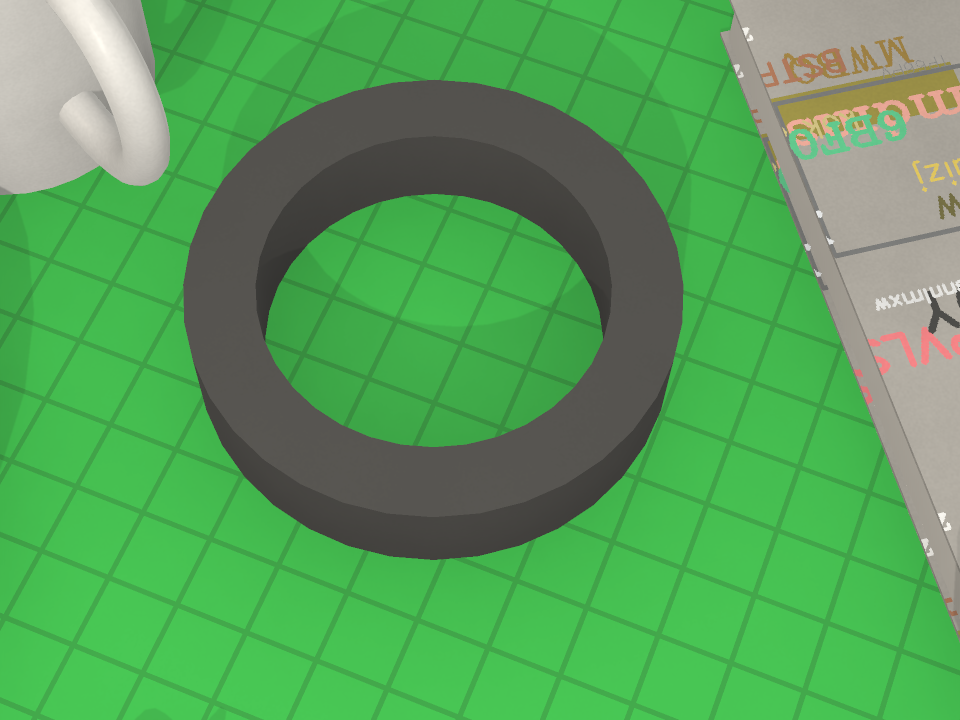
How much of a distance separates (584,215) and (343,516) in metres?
0.086

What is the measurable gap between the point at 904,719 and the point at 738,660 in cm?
3.5

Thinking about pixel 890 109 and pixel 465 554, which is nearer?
pixel 465 554

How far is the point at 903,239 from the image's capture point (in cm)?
40.1

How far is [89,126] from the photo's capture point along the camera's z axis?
0.397 metres

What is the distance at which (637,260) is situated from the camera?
387 mm

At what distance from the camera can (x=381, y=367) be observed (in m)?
0.401

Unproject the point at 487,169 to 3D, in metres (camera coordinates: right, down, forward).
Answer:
(0.002, -0.043, 0.410)

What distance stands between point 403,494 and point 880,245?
12.3 cm

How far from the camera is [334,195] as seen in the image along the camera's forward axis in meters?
0.408

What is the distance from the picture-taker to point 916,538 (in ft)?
1.263

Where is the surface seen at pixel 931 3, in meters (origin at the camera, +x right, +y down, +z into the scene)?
(0.108, -0.085, 0.431)

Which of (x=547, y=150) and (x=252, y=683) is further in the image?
(x=547, y=150)

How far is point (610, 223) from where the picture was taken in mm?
391

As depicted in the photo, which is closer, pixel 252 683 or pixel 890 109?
pixel 252 683

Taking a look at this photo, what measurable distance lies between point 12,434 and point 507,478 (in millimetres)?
112

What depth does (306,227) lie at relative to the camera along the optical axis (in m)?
0.409

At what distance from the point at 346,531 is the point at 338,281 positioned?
0.065 meters

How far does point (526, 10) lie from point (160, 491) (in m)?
0.153

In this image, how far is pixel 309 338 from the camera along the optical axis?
404 mm

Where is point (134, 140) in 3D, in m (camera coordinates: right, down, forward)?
(-0.070, -0.044, 0.363)
